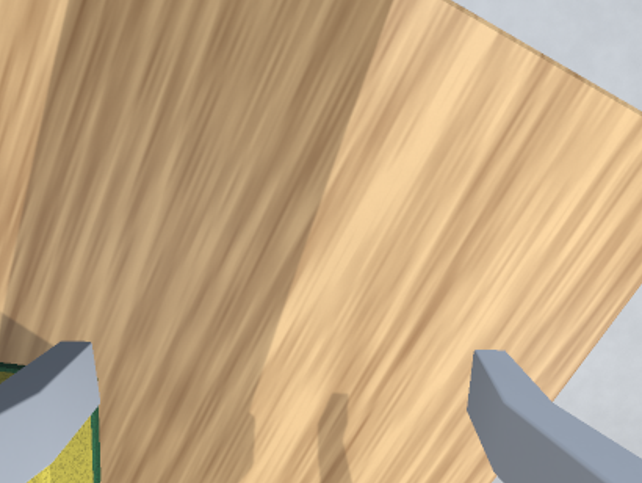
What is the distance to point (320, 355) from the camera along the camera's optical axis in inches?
8.05

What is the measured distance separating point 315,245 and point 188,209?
0.05 meters

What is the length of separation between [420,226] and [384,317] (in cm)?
4.1

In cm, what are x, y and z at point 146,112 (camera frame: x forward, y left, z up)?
(18.4, 6.5, 4.8)

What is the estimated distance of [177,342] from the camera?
0.21 metres

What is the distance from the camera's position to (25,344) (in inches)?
8.29

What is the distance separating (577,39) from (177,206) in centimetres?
98.6

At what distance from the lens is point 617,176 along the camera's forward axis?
0.591 feet

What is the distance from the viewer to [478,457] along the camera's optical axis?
21.3 centimetres

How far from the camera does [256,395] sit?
0.692 ft

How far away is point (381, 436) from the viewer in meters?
0.21

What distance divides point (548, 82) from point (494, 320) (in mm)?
93

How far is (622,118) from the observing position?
17.5 centimetres

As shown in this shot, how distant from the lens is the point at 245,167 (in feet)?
0.61

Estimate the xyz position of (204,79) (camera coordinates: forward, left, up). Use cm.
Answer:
(18.0, 4.3, 5.9)

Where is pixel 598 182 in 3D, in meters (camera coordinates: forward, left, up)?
(0.181, -0.105, 0.022)
